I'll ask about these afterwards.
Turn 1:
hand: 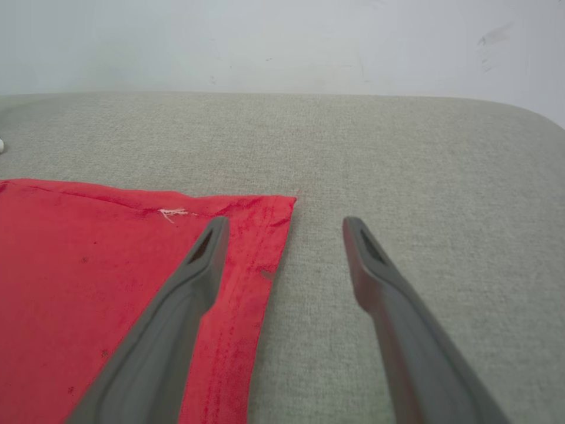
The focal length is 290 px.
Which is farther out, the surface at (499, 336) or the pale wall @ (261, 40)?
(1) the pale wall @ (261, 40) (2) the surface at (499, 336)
(1)

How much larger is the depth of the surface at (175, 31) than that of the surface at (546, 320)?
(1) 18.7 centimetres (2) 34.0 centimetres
(2)

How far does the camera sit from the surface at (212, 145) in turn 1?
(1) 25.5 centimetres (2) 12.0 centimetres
(1)

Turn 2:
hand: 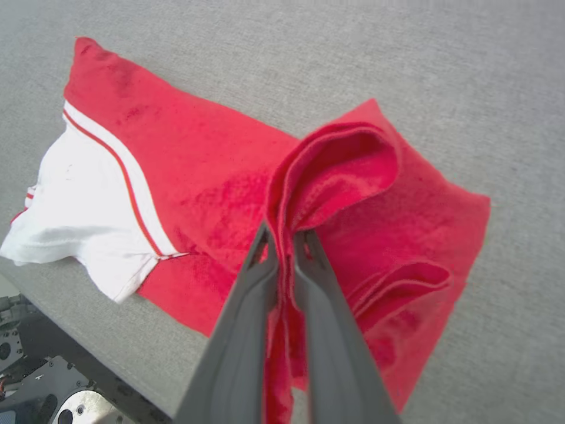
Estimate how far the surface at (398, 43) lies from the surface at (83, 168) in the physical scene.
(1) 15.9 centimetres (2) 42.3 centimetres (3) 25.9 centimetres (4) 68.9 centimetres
(3)

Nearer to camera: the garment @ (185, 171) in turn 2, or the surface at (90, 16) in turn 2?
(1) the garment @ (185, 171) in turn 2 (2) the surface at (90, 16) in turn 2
(1)

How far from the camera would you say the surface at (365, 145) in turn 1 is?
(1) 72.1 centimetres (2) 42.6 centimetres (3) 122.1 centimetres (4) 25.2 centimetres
(4)

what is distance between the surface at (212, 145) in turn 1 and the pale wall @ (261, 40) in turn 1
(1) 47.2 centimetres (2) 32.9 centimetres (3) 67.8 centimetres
(2)

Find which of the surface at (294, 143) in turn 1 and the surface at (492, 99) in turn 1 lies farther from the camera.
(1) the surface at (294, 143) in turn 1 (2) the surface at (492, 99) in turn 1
(2)

